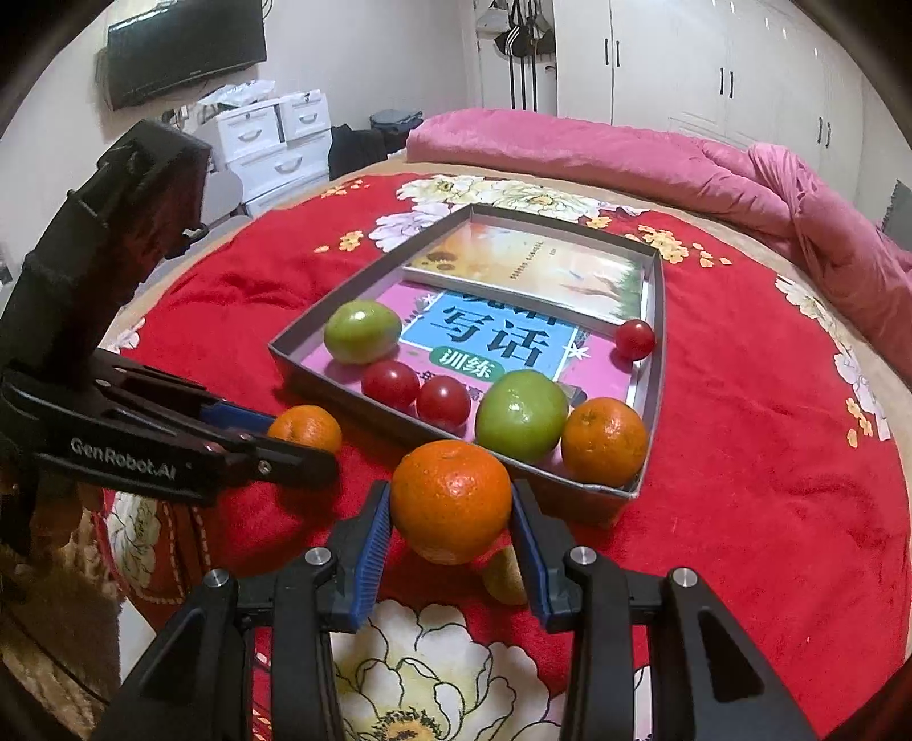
Is the smoother orange at [451, 500] wider than what fits between fingers that open to 8cm? True or false? False.
Which direction in the image, down or up, should the smoother orange at [451, 500] be moved toward the red tomato at [387, 382]? up
Imagine the robot picked up the red tomato at [387, 382] and placed it at the smoother orange at [451, 500]. Would it have moved the object closer to the camera or farther from the camera? closer
